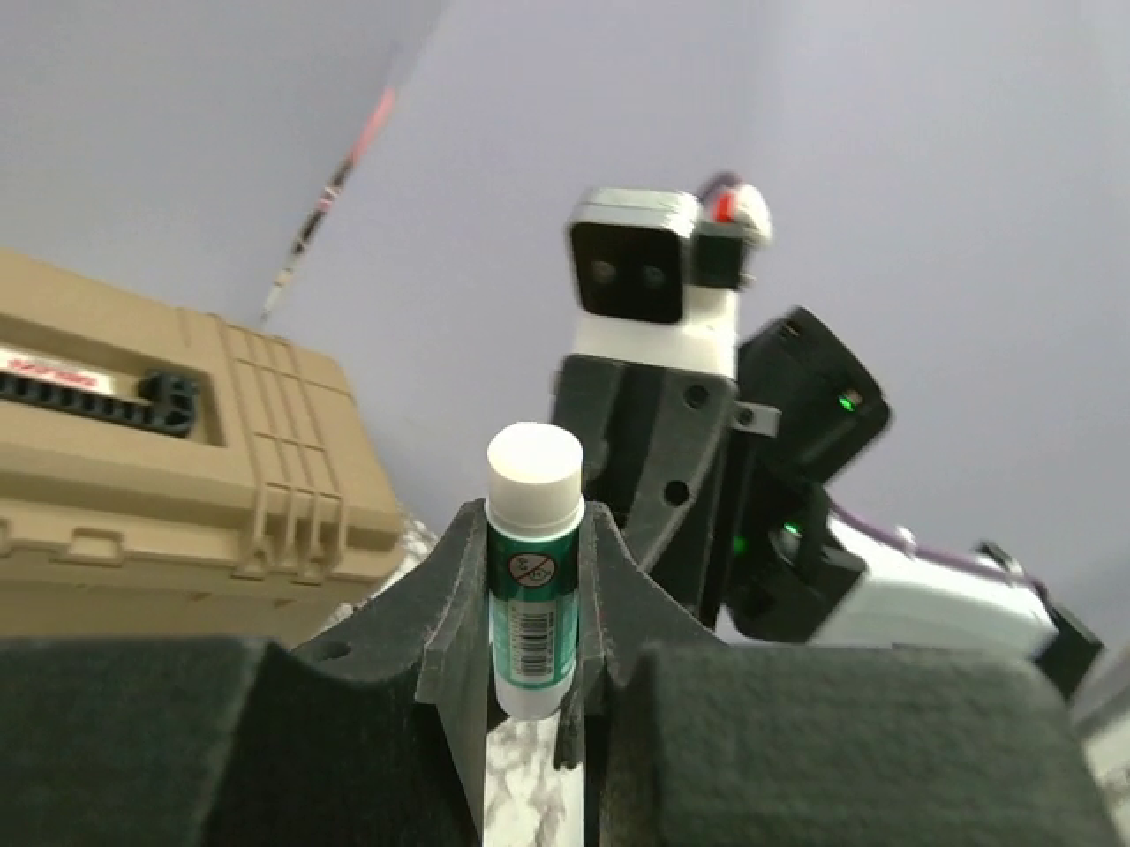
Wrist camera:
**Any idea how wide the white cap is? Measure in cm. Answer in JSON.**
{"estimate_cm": 1.7}

